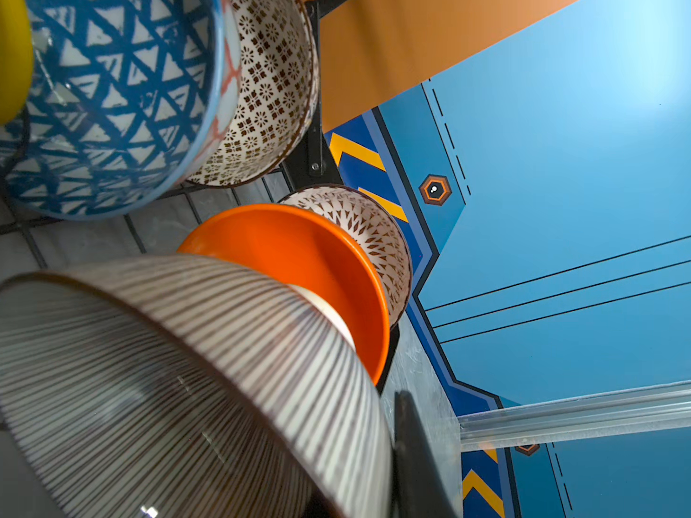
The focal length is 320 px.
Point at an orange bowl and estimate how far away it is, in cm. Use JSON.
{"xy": [284, 230], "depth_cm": 16.7}
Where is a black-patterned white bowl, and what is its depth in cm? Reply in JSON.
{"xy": [338, 202], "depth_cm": 21.4}
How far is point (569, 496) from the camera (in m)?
0.50
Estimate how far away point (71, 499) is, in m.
0.10
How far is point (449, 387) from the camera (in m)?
0.63
